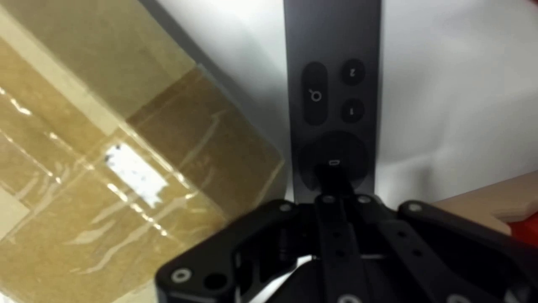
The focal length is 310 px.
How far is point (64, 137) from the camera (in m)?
0.10
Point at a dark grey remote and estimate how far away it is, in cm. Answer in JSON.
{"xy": [333, 26], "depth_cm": 15.1}
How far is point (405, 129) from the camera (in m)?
0.17
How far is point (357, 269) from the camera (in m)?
0.08
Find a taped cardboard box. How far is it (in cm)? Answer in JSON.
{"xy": [139, 163], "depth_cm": 9.8}
